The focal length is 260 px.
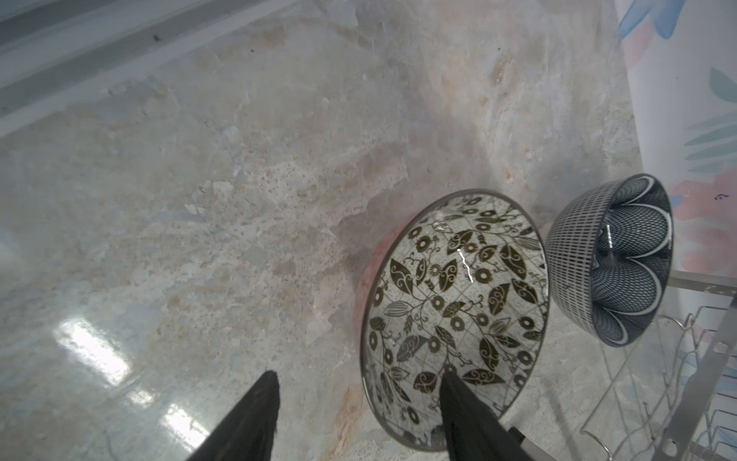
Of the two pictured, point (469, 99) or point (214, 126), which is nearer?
point (214, 126)

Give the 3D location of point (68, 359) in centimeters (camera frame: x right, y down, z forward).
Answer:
(-12.4, 4.8, 10.9)

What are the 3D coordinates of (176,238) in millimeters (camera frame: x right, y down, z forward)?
(-87, 1, 120)

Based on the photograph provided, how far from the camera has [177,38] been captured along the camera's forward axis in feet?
0.377

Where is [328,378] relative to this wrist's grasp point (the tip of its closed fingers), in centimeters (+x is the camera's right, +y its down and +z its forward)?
(-2.1, 3.0, 6.4)

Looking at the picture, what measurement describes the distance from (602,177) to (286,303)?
0.324m

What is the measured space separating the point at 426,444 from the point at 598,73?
1.071ft

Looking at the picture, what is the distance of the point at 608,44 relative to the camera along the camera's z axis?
245 mm

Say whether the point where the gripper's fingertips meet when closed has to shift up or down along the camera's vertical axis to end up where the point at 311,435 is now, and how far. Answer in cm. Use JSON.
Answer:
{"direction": "down", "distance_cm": 6.3}

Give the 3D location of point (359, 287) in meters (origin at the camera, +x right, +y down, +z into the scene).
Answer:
(-0.002, 0.030, 0.160)

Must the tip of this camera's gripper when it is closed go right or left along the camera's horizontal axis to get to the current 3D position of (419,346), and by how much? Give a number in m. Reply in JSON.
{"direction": "right", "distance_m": 0.037}

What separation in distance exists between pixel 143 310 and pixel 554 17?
13.30 inches

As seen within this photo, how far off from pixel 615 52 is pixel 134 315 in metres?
0.425

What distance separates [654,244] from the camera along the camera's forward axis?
0.681ft

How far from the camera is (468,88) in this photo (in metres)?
0.182

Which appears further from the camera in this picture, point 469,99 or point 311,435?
point 469,99

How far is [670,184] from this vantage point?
32.0cm

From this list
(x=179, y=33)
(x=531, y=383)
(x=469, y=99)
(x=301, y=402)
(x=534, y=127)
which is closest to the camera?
(x=179, y=33)

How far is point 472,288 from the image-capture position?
0.173 metres

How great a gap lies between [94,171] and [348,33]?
5.35 inches

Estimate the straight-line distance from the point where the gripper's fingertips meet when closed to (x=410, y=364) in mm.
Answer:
74

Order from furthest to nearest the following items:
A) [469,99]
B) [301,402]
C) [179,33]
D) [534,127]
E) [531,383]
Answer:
1. [531,383]
2. [534,127]
3. [469,99]
4. [301,402]
5. [179,33]

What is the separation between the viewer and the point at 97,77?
0.106 metres

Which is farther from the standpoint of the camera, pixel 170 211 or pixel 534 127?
pixel 534 127

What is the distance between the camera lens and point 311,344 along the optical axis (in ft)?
0.499

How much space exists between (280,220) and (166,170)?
2.10 inches

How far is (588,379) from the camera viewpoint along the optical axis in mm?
289
